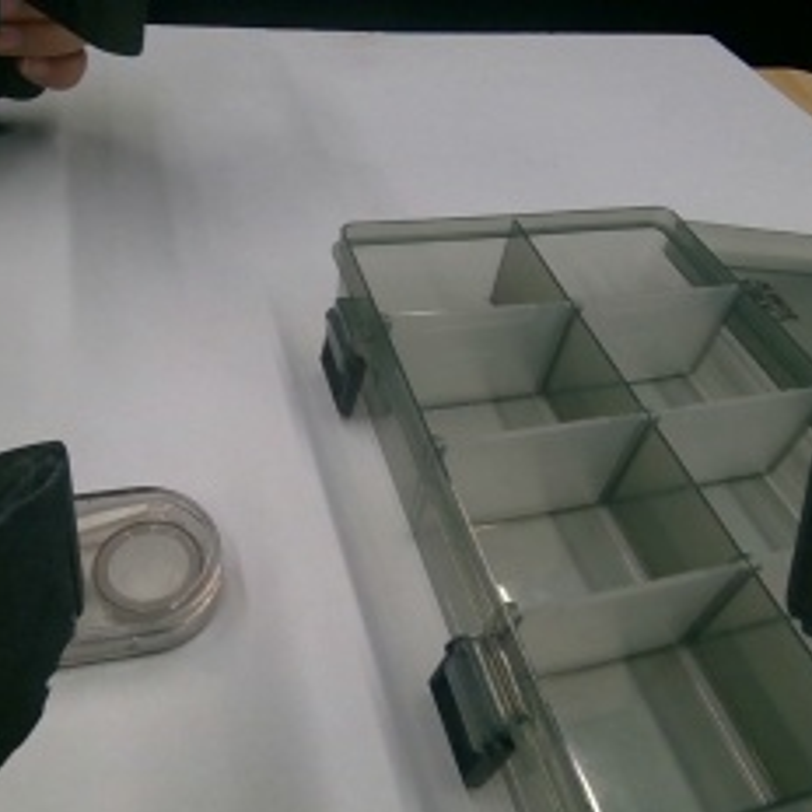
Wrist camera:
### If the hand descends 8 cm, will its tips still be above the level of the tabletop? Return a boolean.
True

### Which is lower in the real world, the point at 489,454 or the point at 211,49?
The point at 211,49

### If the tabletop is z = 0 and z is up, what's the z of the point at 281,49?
0.0 cm

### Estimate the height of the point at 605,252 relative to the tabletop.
2.5 cm

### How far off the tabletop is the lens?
18.6 cm

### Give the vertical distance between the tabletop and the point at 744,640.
2.5 cm

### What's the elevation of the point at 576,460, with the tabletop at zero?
2.7 cm

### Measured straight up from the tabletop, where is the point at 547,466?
2.6 cm

